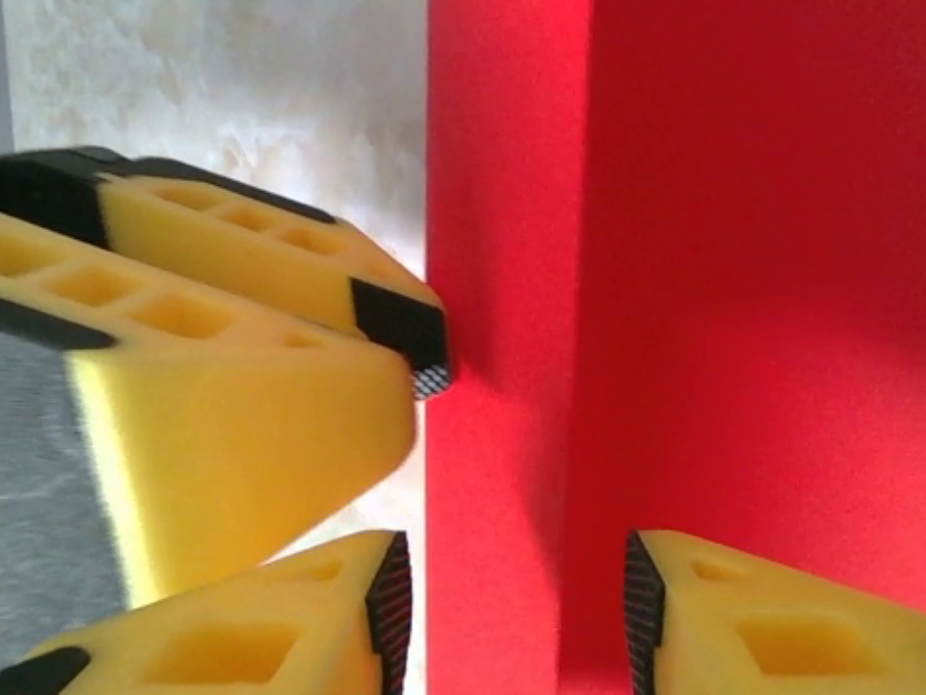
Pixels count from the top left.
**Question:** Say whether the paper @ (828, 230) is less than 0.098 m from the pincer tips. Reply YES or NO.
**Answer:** YES

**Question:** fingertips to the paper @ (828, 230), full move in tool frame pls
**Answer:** 0.049 m right, 0.026 m up, 0.044 m forward

